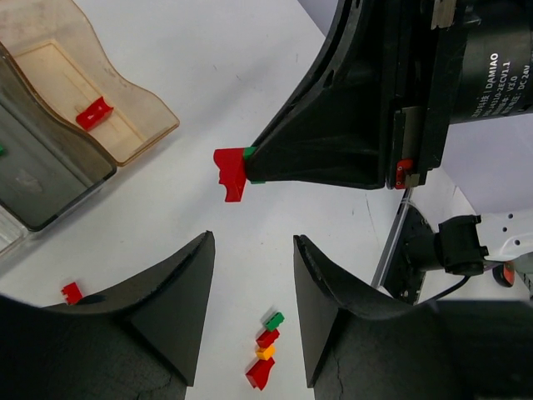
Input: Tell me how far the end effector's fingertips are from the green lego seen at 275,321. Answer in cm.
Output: Approximately 26.4 centimetres
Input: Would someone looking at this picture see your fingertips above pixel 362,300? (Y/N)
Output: Y
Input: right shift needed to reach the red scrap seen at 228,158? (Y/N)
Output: N
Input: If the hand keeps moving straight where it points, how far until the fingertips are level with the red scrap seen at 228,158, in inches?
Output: Approximately 2.4 inches
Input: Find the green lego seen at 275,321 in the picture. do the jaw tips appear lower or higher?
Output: Higher
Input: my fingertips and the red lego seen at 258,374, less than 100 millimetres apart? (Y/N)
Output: N
